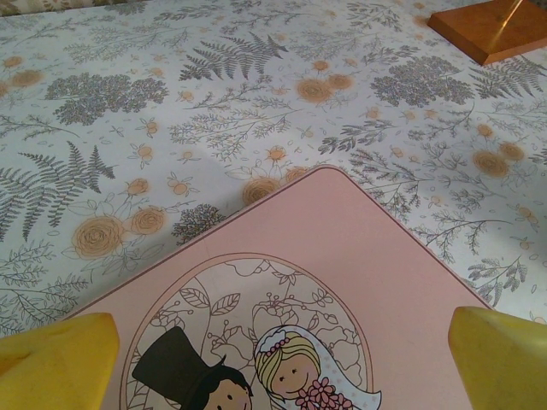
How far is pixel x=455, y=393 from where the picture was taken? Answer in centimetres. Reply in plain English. Roughly 15.8 centimetres.
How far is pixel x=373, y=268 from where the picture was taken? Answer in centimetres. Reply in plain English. Roughly 19.1 centimetres.
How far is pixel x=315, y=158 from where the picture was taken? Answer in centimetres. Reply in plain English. Roughly 35.0 centimetres.
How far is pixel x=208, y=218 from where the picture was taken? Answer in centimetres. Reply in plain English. Roughly 29.8 centimetres.
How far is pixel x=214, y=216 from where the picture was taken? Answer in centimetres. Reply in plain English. Roughly 30.0 centimetres.
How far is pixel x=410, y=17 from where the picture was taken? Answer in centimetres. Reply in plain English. Roughly 54.6 centimetres.
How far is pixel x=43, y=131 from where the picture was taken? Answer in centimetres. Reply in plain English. 33.6 centimetres or so.
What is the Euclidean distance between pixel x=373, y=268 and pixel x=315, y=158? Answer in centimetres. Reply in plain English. It comes to 18.2 centimetres.
